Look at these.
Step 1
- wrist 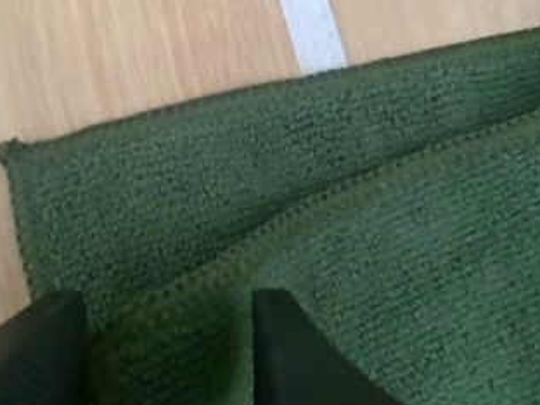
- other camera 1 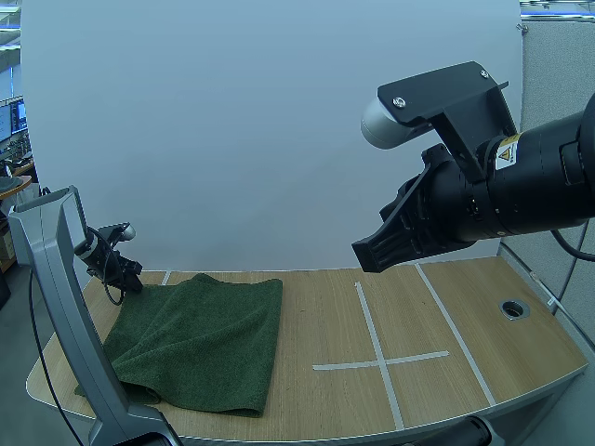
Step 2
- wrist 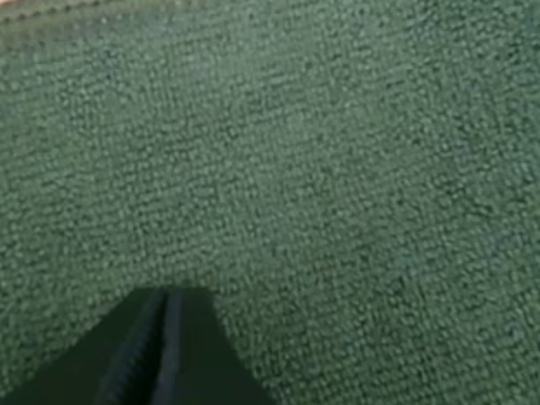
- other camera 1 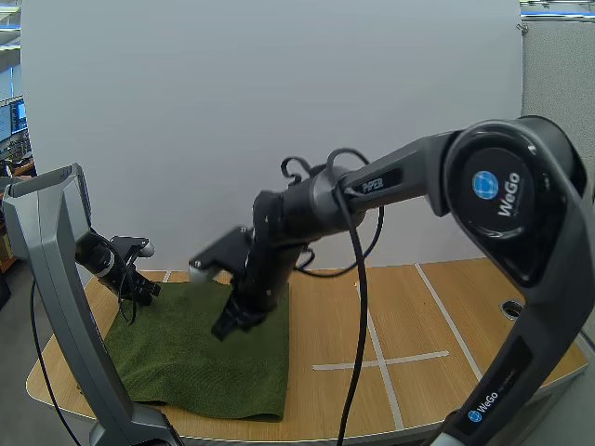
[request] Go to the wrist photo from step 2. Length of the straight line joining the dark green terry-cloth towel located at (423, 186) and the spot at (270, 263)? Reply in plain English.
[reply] I'd say 3.6 cm.
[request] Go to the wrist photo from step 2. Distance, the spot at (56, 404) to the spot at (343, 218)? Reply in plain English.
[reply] It's about 7.2 cm.
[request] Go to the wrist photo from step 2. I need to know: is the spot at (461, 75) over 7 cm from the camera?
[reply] Yes
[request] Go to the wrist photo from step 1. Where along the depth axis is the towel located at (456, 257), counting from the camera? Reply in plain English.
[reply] It's 15.2 cm away.
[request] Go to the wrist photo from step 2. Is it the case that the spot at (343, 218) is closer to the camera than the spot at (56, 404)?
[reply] No
